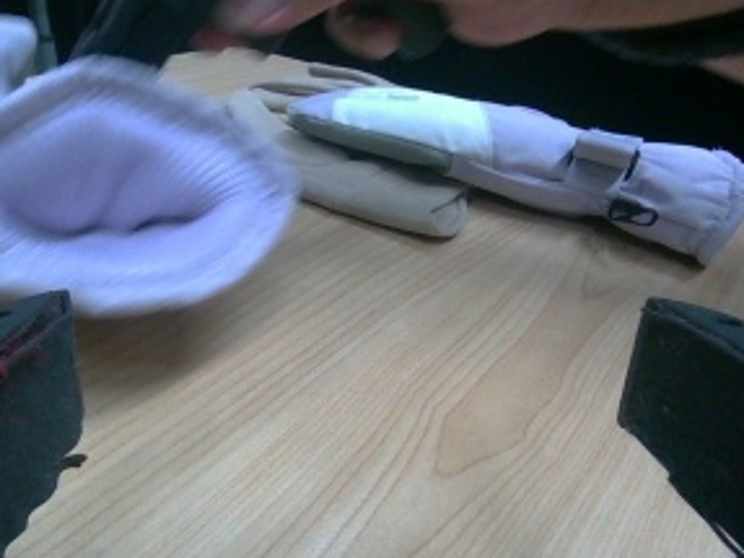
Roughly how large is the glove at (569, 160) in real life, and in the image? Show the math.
True span ≈ 21.2 cm
Endpoints: (349, 88), (741, 216)
Span in pixels = √((741 - 349)² + (216 - 88)²) = 412 px
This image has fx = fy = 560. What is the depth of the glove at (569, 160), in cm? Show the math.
Depth = focal length × true span / span in pixels = 560 × 21.2 / 412 = 28.8 cm
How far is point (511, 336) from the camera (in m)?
0.217
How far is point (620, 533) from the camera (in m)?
0.148
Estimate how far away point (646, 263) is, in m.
0.271
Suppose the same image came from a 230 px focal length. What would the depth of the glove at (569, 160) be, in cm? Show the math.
Depth = focal length × true span / span in pixels = 230 × 21.2 / 412 = 11.8 cm
